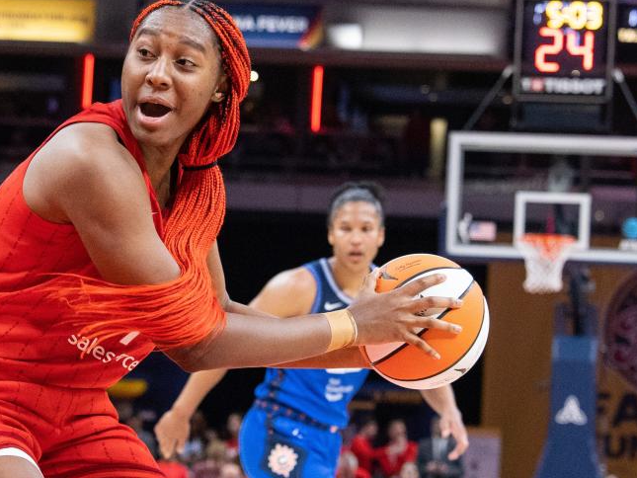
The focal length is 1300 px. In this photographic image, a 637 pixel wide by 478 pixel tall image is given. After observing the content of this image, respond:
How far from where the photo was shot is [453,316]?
3.29 metres

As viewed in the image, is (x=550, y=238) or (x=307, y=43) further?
(x=307, y=43)

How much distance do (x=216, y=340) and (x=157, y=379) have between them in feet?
52.8

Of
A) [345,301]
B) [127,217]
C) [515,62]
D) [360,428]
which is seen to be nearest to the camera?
[127,217]

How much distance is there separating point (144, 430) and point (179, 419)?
12918 millimetres

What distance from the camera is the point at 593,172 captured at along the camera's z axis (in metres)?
15.5

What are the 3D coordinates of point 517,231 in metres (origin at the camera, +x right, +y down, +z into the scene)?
(1.71, -0.06, 11.30)

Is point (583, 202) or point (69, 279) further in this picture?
point (583, 202)

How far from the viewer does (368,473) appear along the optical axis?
1317cm

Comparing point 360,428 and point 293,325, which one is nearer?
point 293,325

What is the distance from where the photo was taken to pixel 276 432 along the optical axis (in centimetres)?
575

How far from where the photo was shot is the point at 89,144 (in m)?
2.87

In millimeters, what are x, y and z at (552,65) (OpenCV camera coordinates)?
(1987, -1473, 11150)

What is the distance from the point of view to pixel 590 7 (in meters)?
11.2

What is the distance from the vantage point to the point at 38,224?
2.93 meters

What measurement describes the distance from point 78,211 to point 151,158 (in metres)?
0.38

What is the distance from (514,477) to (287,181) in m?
5.09

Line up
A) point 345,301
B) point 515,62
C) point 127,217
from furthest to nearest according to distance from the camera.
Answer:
point 515,62 → point 345,301 → point 127,217

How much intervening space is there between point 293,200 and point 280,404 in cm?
1237

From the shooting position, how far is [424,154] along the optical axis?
18954 millimetres

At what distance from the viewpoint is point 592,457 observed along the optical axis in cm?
1117

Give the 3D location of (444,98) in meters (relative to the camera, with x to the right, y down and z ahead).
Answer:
(2.01, -2.24, 20.76)

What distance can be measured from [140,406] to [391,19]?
6635 millimetres
